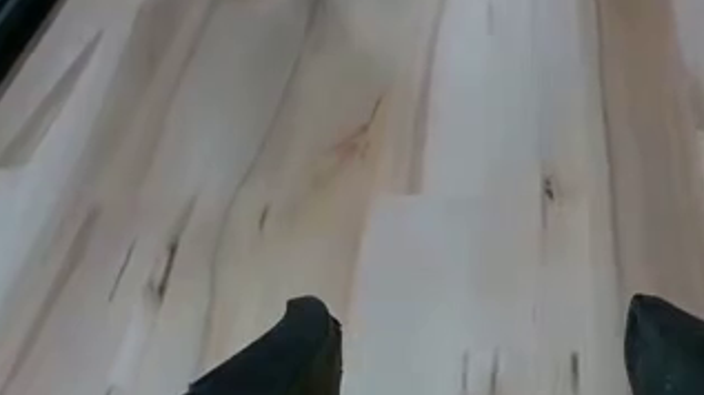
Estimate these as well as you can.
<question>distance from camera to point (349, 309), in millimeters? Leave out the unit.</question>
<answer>266</answer>
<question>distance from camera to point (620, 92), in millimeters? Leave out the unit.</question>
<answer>302</answer>
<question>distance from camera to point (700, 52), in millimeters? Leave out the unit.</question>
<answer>305</answer>
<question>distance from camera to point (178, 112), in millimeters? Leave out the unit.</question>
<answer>366</answer>
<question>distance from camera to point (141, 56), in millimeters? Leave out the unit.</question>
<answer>404</answer>
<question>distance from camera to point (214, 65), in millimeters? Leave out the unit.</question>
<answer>384</answer>
